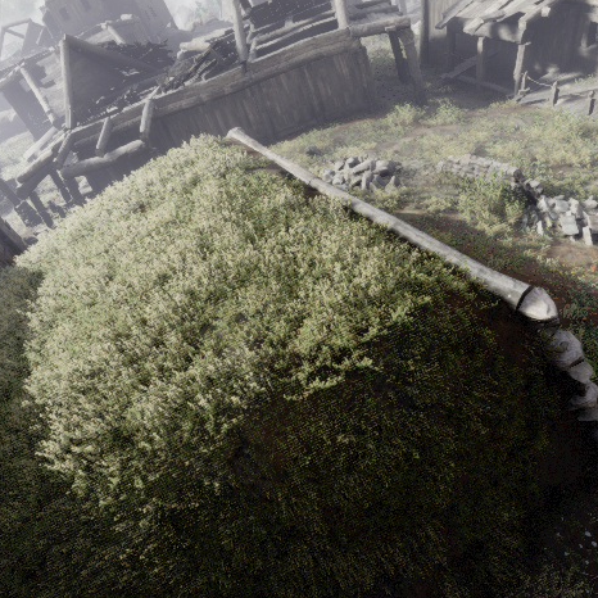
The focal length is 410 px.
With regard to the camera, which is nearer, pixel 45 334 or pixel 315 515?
pixel 315 515

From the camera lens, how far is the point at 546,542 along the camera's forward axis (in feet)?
15.6

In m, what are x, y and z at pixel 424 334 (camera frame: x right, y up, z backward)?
(1.16, -0.33, -3.83)

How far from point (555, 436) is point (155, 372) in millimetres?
4501

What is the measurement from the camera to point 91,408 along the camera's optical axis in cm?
421

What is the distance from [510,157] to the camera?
1331cm

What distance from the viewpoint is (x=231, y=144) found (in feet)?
30.4

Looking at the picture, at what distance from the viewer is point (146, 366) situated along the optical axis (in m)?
4.32

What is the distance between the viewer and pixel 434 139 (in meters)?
15.1

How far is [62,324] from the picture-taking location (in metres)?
5.49

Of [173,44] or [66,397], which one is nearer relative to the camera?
[66,397]

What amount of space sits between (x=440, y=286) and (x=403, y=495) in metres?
2.13

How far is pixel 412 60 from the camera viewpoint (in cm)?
1754

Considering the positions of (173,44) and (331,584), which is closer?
(331,584)

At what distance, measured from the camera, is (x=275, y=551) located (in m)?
3.69

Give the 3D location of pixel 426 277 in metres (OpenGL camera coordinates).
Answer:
(1.27, 0.21, -4.10)

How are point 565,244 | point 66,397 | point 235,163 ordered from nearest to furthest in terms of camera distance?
point 66,397 → point 235,163 → point 565,244

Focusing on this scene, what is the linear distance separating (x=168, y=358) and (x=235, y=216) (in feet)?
7.83

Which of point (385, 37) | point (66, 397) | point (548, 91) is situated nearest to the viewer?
point (66, 397)

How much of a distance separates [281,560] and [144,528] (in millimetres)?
1300

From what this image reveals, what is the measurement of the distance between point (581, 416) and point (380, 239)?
3.09 m

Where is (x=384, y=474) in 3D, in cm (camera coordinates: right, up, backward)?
(79, -163, -383)

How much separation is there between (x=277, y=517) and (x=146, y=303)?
9.47 feet
